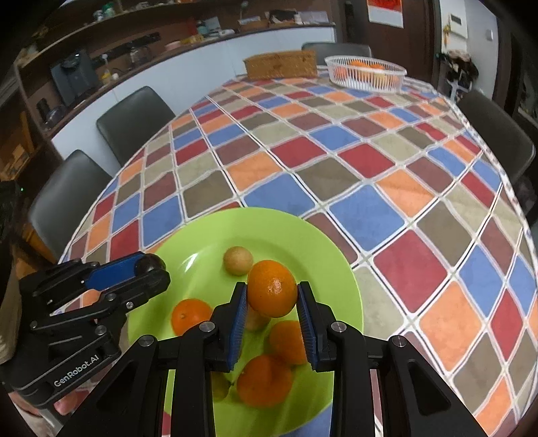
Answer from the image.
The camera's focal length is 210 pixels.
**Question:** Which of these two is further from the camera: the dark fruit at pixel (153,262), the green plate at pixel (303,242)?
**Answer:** The green plate lies farther out.

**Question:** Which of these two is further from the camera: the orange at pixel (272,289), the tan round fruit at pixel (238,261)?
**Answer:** The tan round fruit lies farther out.

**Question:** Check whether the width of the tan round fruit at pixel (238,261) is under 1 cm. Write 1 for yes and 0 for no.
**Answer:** 0

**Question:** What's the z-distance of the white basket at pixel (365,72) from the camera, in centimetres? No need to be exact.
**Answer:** Roughly 41 cm from the viewpoint.

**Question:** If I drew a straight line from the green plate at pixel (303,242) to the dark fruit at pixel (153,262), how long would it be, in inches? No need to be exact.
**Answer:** They're about 5 in apart.

